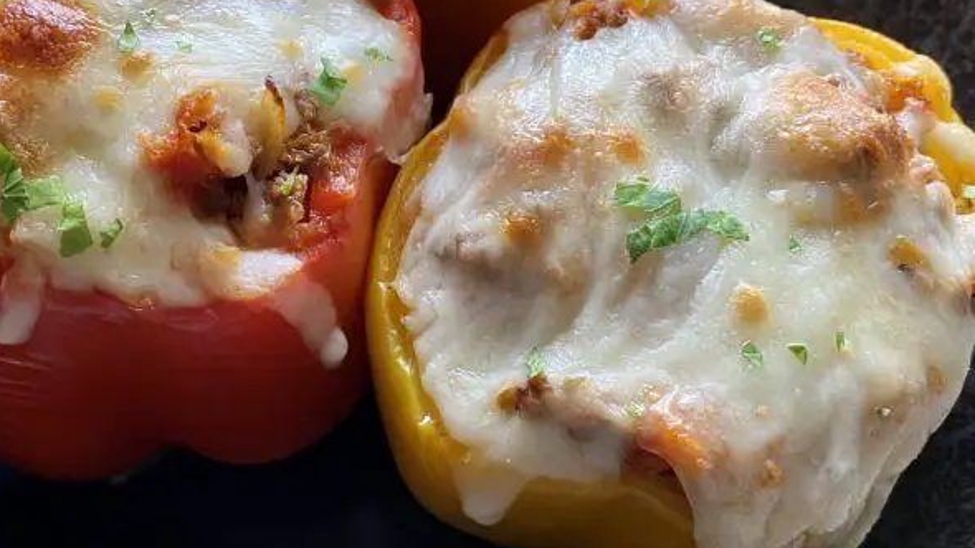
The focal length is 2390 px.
the chopped parsley garnish at 683,230 camera depth (m) ... 0.363
the chopped parsley garnish at 683,230 real-world length (m) ... 0.017
